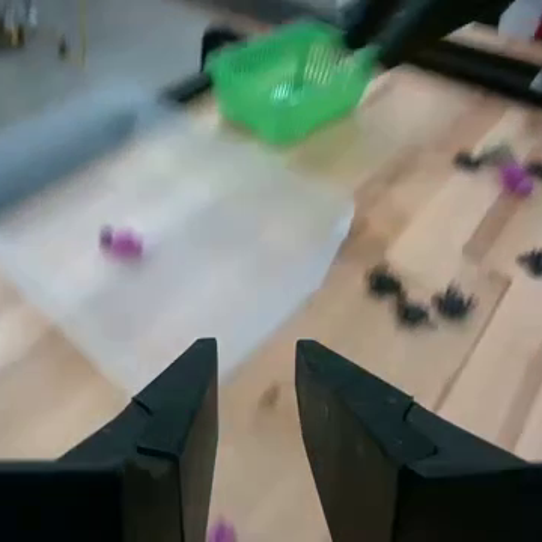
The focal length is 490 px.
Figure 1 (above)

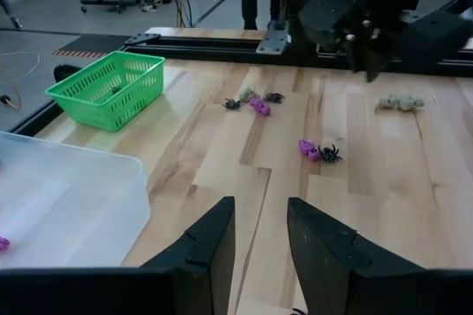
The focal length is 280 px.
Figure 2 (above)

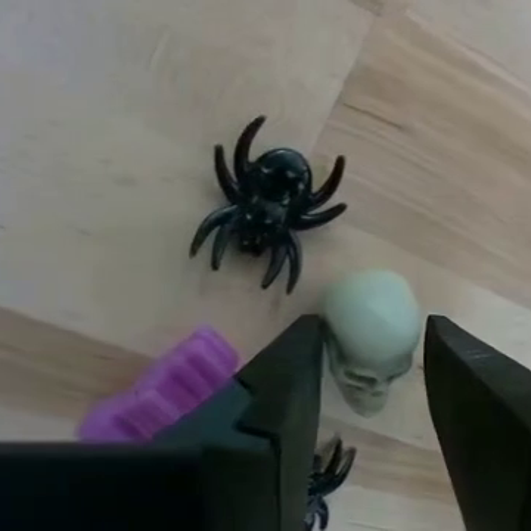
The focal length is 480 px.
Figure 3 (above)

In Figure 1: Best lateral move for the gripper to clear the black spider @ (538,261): left.
